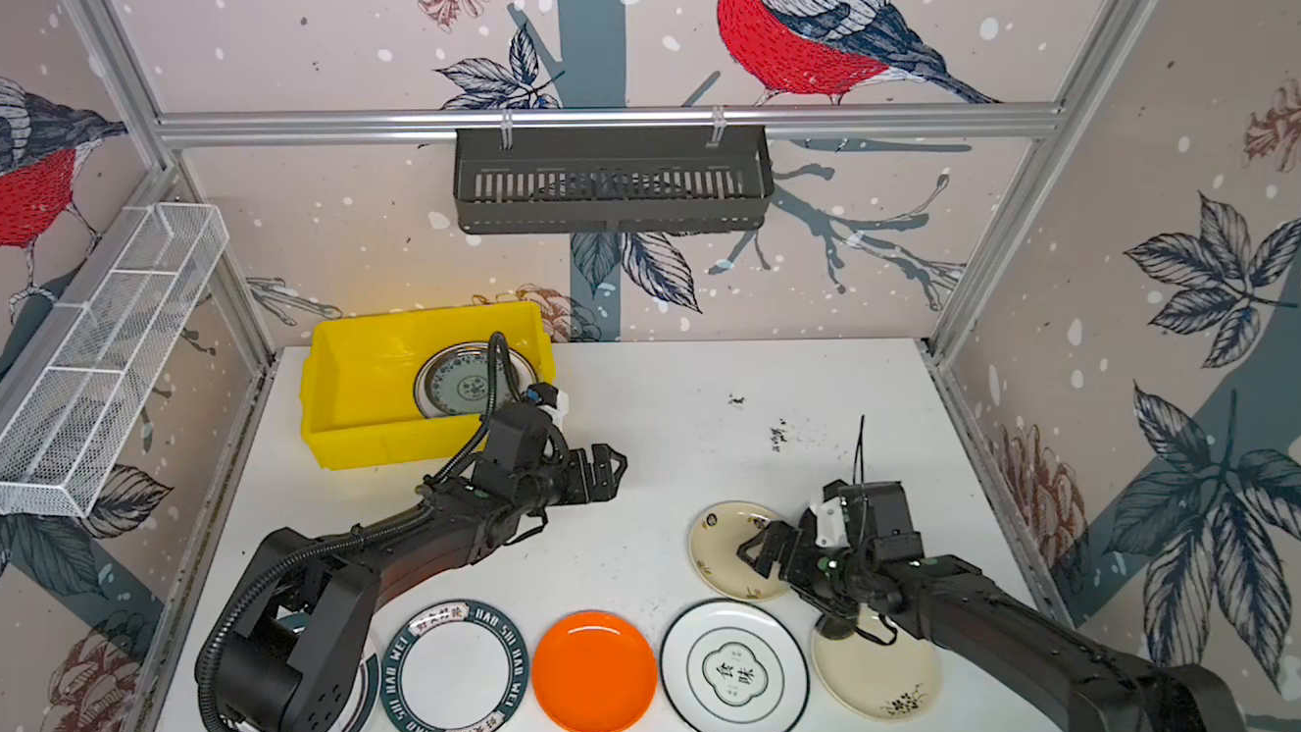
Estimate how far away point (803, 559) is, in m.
0.811
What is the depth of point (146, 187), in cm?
95.6
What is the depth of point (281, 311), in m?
1.237
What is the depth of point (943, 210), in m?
1.097
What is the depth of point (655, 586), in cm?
95.6
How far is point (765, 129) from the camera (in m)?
0.937
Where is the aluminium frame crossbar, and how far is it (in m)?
(184, 130), 0.959 m
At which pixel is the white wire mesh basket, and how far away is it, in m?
(117, 329), 0.838 m
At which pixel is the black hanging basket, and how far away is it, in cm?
(503, 186), 96.8 cm
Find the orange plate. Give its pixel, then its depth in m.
(595, 672), 0.875 m
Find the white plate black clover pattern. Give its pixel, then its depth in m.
(732, 674), 0.873 m
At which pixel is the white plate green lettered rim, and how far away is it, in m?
(453, 674), 0.877 m
